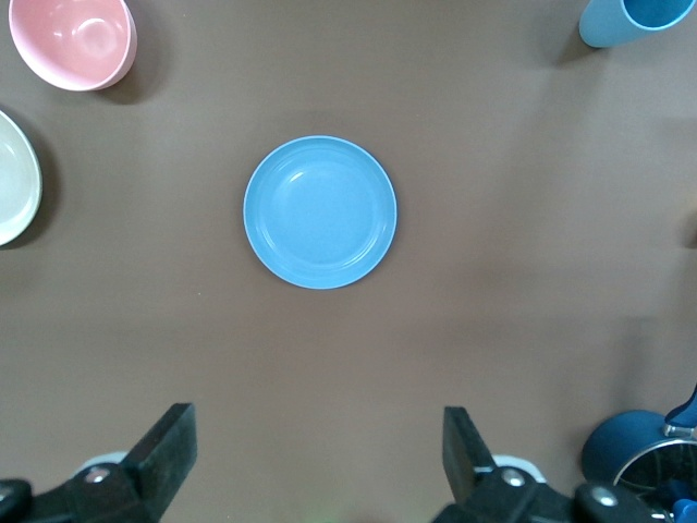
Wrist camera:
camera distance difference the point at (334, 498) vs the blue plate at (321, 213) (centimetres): 9.7
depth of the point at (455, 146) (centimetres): 55.1
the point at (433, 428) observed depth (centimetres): 63.7
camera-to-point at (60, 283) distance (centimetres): 59.3
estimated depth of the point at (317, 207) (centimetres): 56.6
